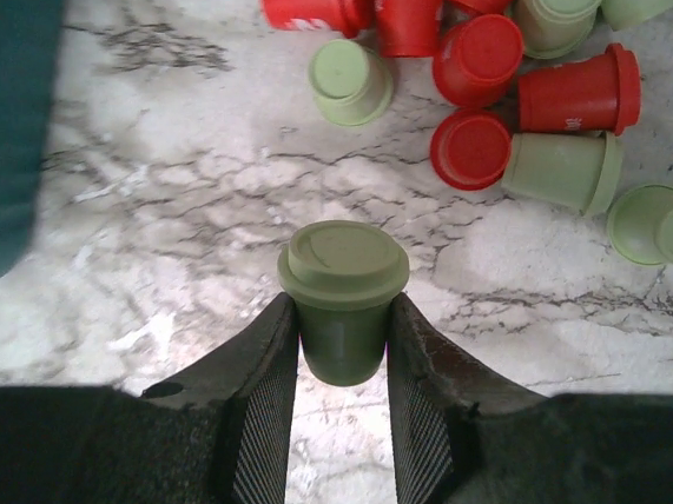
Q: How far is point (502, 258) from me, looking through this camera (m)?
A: Around 0.221 meters
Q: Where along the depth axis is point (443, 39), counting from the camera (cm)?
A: Around 19.6 centimeters
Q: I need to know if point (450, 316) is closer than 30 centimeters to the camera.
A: Yes
